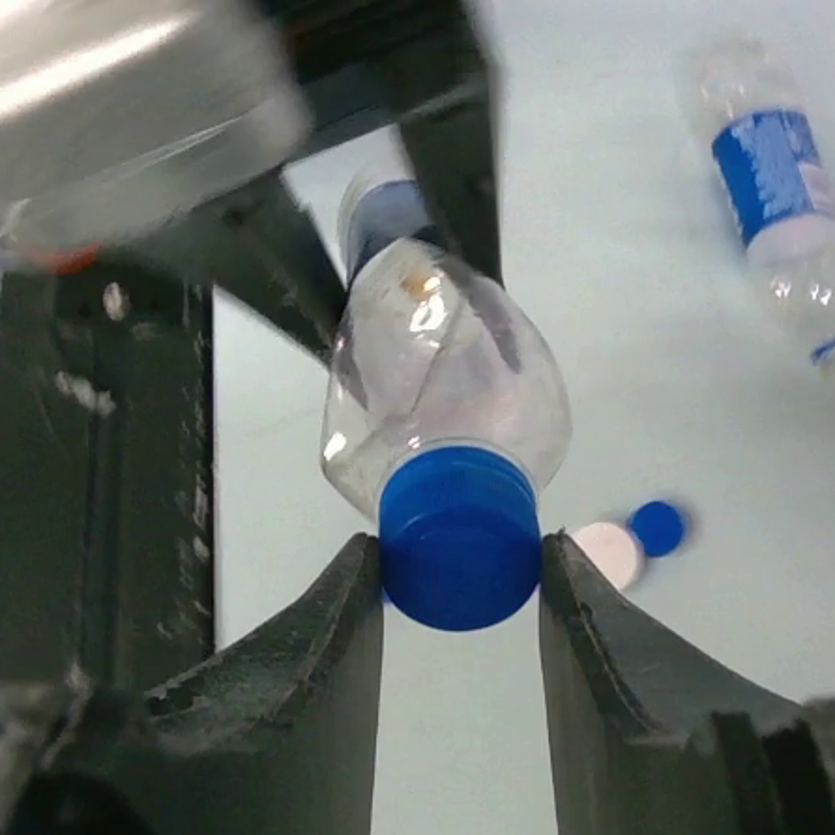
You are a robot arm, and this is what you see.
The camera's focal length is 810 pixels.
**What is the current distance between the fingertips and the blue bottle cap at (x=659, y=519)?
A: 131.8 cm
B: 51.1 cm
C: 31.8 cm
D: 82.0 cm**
C: 31.8 cm

